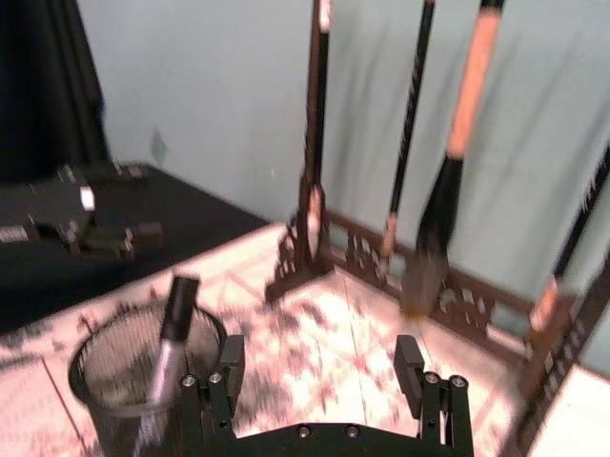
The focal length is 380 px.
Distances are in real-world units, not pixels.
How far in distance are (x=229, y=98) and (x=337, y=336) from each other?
0.542 meters

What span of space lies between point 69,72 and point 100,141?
0.201 metres

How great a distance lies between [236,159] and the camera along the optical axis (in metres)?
0.857

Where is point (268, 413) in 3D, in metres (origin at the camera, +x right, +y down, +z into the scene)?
(-0.038, 0.205, 0.413)

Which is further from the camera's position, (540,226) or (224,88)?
(224,88)

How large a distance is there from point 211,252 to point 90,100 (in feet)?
2.358

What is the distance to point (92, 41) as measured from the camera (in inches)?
41.21

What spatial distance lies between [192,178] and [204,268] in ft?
1.516

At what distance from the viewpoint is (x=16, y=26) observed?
0.835 meters

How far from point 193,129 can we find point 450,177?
0.729 metres

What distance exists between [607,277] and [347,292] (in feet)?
1.071

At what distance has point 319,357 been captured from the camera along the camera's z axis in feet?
1.566

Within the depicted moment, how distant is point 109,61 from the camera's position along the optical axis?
3.397 feet

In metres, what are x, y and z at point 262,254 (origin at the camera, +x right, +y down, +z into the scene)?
(-0.070, 0.045, 0.654)

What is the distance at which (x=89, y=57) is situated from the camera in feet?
3.368

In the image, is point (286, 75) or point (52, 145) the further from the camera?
point (52, 145)

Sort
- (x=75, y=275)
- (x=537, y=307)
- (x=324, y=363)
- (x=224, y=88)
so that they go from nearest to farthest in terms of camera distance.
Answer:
1. (x=537, y=307)
2. (x=324, y=363)
3. (x=75, y=275)
4. (x=224, y=88)

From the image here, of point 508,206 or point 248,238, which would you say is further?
point 248,238

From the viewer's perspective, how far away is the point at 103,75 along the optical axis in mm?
1090

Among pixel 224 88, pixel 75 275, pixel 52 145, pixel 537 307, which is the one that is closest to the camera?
pixel 537 307

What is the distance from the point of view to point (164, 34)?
834 mm

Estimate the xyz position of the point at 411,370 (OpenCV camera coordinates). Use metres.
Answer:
(0.042, 0.055, 0.145)

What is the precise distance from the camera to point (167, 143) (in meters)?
1.023
